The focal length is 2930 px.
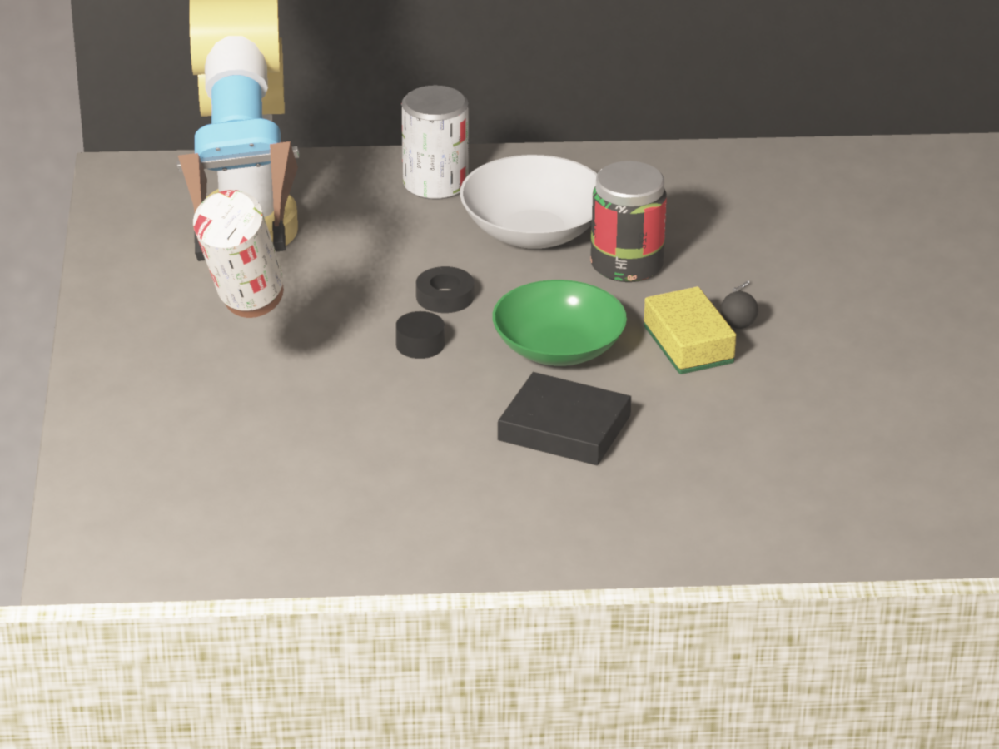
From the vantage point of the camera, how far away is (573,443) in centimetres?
289.5

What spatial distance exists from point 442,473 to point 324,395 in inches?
7.07

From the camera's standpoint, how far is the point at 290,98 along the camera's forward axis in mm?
3558

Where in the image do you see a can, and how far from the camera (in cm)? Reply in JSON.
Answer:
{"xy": [434, 141], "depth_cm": 325.6}

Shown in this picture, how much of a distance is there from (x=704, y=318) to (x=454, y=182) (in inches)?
15.54

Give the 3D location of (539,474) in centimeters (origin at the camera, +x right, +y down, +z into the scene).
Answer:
(3.9, 9.9, 288.7)

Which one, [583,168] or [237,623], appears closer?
[237,623]

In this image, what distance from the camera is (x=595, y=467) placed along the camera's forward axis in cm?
289.7

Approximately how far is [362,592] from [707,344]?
50.0 centimetres

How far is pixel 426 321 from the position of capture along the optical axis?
3.059 meters

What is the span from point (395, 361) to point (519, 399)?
16.6 centimetres

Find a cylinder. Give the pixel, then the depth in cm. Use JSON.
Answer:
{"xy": [419, 334], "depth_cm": 303.9}

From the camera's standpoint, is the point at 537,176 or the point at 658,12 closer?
the point at 537,176

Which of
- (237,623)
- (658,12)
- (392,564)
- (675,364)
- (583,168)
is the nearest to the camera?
(237,623)

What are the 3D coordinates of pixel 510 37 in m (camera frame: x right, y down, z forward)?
(0.014, -0.405, 3.526)

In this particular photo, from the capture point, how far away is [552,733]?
248.3 centimetres

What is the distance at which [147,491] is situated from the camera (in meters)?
2.861

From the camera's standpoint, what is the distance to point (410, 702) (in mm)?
2454

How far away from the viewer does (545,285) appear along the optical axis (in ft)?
10.174
